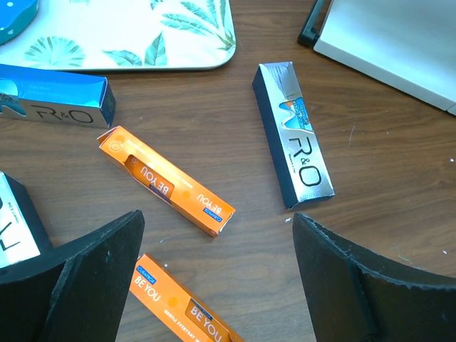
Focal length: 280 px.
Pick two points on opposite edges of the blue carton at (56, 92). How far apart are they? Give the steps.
Physical size ≈ 5.9 cm
Opposite edges: (54, 121), (59, 71)
Apparent size = √((59 - 54)² + (121 - 71)²) = 50 px
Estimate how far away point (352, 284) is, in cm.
7.9
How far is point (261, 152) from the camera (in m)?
0.362
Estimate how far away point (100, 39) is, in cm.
37.4
